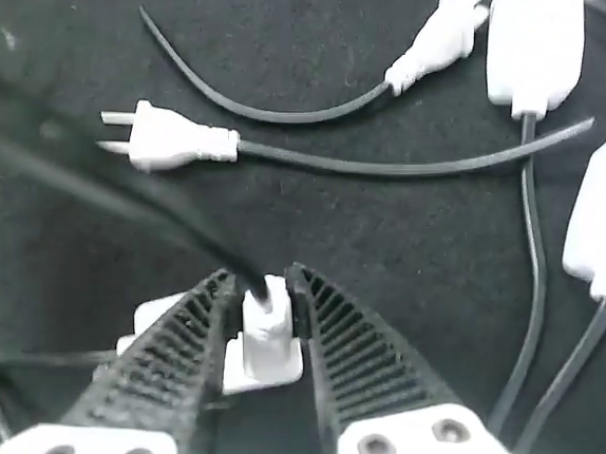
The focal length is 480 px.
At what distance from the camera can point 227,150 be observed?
17.9cm

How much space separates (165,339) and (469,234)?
0.377 ft

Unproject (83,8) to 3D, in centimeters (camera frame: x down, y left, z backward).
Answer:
(-9.7, 9.8, -21.3)

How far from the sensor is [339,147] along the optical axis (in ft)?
0.606

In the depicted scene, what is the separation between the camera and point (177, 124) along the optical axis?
180 millimetres

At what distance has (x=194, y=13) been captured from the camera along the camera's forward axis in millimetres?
209

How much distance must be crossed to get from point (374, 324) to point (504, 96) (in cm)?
12.3

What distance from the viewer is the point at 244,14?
208 millimetres

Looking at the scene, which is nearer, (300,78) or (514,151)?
(514,151)

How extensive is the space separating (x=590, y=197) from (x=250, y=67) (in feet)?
0.448

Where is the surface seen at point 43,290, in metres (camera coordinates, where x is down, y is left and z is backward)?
(0.023, 0.092, -0.172)

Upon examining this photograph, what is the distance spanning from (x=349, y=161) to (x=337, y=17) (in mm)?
68

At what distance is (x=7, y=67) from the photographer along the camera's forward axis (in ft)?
0.672

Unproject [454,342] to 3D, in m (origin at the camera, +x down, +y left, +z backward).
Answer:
(0.038, -0.050, -0.160)

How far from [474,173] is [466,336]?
0.060m

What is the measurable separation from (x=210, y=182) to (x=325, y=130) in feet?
0.161

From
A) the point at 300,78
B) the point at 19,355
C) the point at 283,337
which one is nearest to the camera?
the point at 283,337

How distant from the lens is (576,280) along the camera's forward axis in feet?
0.539

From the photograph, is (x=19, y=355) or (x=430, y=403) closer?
(x=430, y=403)

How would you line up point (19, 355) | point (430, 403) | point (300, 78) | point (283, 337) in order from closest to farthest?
point (430, 403) → point (283, 337) → point (19, 355) → point (300, 78)

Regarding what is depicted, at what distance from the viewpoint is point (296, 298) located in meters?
0.122

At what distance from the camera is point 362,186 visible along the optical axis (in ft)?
0.587
